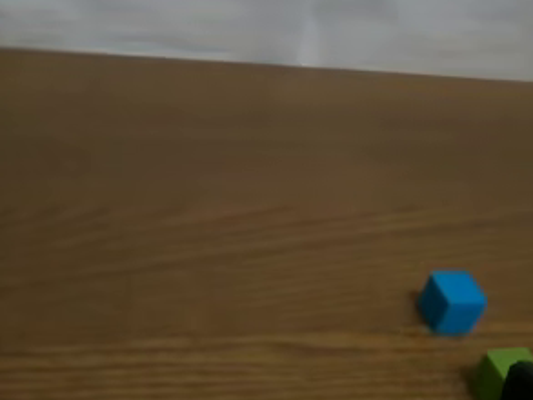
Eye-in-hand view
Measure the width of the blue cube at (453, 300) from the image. around 3.7 cm
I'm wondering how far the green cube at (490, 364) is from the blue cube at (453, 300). around 4.3 cm
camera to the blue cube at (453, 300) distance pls around 34.4 cm
